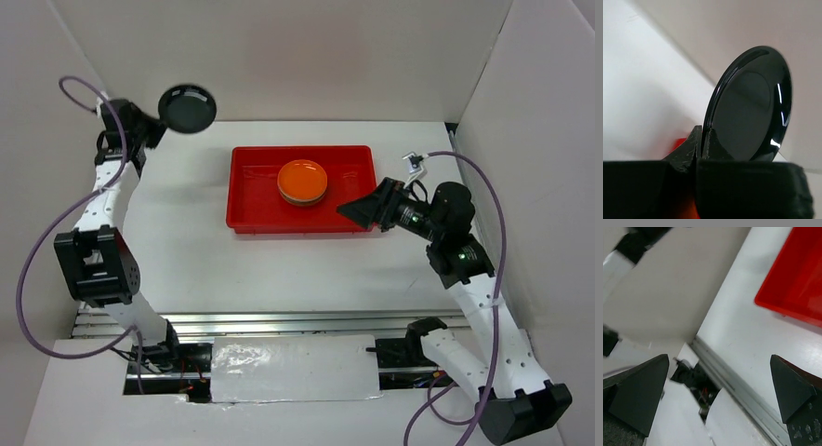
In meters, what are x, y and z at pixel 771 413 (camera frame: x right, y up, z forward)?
(0.146, -0.191, 0.434)

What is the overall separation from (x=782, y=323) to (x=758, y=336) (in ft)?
0.282

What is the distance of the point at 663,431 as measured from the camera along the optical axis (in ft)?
2.735

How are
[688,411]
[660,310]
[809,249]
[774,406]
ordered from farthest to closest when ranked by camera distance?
[660,310] > [688,411] > [809,249] > [774,406]

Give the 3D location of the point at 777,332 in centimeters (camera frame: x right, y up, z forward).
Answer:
(18.4, 1.2, 49.8)

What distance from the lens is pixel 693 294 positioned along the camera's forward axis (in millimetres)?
866

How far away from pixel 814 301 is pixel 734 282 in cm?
39.5

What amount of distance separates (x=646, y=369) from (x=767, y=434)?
1.376ft

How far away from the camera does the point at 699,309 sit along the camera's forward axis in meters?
0.902

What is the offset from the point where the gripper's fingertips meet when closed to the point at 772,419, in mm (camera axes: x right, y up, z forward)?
(140, -185, 278)

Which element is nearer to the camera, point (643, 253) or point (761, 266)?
point (643, 253)

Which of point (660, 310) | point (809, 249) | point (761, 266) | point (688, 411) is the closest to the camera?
point (809, 249)

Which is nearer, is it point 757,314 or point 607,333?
point 607,333

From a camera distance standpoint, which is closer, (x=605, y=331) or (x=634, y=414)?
(x=634, y=414)

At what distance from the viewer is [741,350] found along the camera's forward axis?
0.591 metres

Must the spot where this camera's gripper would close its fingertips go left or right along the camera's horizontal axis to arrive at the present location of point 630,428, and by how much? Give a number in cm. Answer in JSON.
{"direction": "left", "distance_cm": 4.7}

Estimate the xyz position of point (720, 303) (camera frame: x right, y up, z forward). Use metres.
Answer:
(0.038, 0.147, 0.794)

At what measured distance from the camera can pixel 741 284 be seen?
27.96 inches

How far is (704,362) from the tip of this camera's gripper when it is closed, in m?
0.606

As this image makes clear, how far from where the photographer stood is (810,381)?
84 millimetres

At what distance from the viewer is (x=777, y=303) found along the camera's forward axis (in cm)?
51.5

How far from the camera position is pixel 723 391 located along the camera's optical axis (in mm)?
581

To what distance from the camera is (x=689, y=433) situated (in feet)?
2.202

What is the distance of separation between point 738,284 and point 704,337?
27.4cm

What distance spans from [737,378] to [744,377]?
0.030 m

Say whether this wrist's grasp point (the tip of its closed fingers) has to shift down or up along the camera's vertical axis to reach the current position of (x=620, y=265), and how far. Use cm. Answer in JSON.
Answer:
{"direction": "up", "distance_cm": 19.0}

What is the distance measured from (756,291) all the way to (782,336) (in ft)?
0.725
